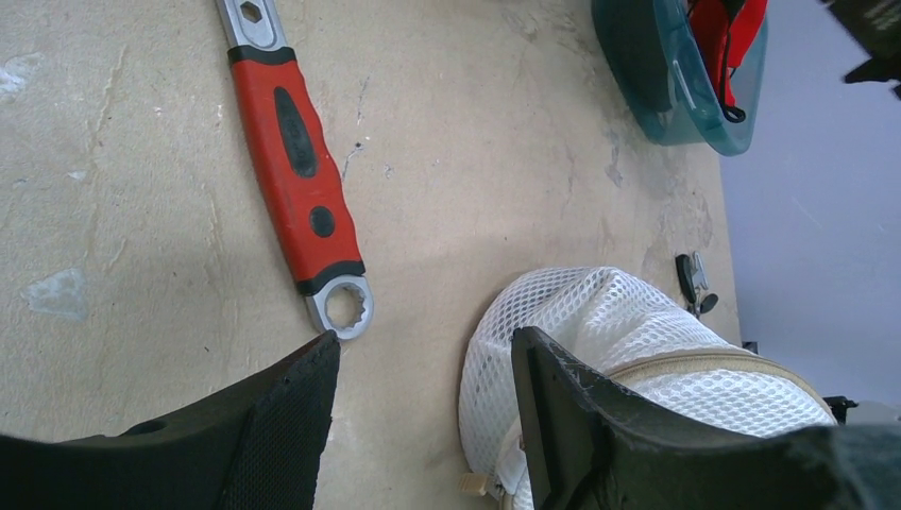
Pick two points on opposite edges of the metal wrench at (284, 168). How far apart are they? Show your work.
Physical size ≈ 3.3 cm
Endpoints: (257, 178), (329, 154)
Apparent size = sqrt((329 - 257)^2 + (178 - 154)^2) = 76 px
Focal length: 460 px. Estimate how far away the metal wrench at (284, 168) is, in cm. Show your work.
Distance = focal length * physical size / apparent size = 460 * 3.3 / 76 = 20.0 cm
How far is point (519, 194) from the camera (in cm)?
33.3
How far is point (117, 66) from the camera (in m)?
0.168
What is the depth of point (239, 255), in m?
0.193
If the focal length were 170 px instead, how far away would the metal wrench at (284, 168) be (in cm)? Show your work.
Distance = focal length * physical size / apparent size = 170 * 3.3 / 76 = 7.4 cm
